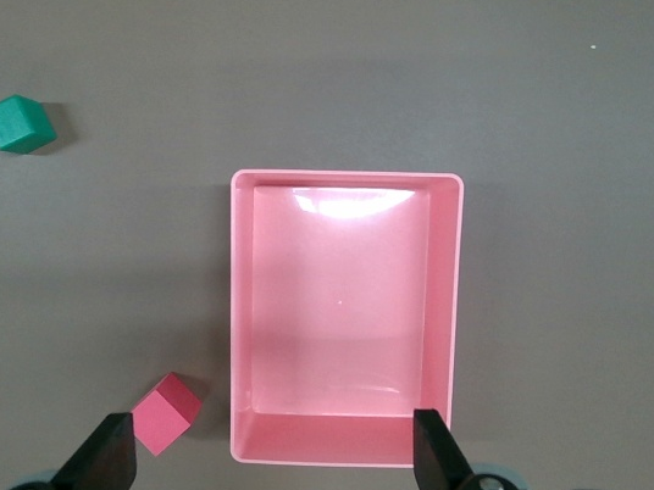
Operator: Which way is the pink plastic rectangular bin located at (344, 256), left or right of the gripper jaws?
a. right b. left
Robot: a. right
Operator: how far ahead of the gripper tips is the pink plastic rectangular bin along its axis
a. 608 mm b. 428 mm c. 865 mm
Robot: b. 428 mm
